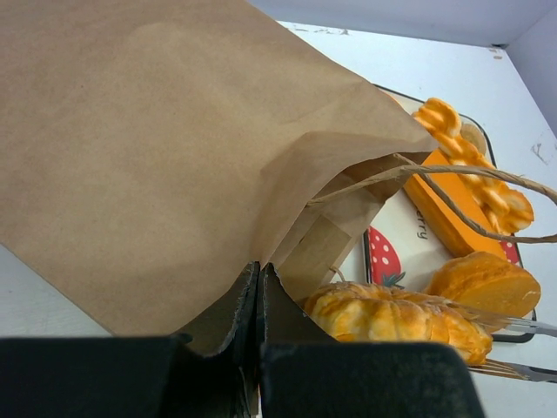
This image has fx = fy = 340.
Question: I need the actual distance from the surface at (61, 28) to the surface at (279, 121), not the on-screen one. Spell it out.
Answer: seven inches

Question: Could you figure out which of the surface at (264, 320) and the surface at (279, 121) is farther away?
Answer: the surface at (279, 121)

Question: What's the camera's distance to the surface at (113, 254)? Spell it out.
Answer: seven inches

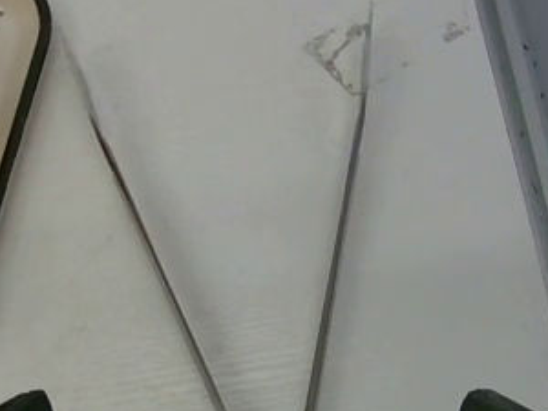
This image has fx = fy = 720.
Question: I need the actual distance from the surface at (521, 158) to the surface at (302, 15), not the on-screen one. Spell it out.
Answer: six inches

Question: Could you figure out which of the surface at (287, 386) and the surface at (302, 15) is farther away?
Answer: the surface at (302, 15)

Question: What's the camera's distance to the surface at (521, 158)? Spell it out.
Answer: sixteen inches

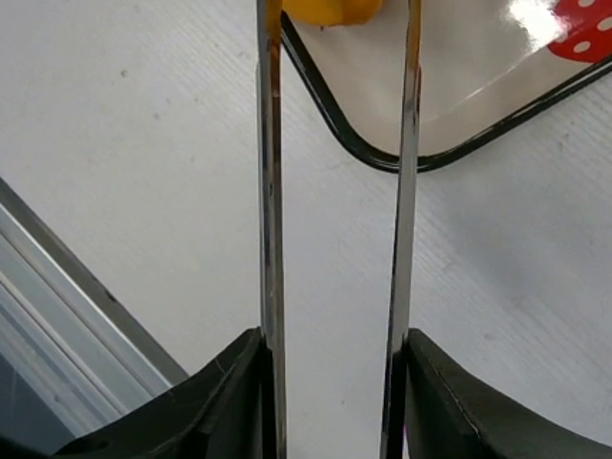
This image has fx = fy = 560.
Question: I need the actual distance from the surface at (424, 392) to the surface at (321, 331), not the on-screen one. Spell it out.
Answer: eight inches

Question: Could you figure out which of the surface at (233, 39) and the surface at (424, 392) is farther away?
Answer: the surface at (233, 39)

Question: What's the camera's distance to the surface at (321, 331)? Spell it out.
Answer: twelve inches

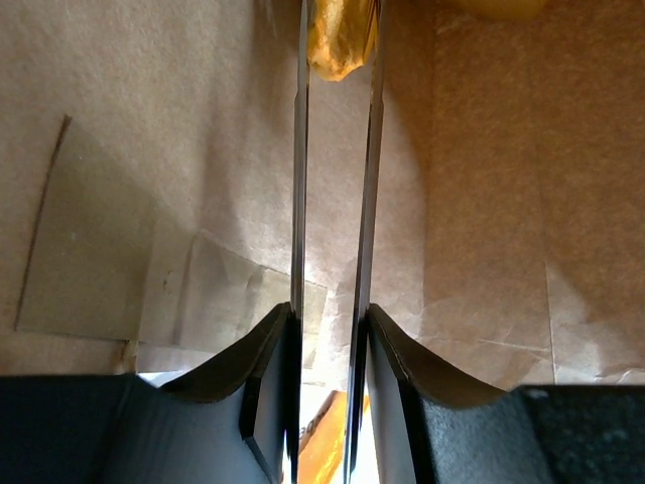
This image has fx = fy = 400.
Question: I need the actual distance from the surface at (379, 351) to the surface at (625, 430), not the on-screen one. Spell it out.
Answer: three inches

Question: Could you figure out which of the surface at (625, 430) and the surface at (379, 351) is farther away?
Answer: the surface at (379, 351)

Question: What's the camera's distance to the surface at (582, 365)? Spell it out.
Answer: seven inches

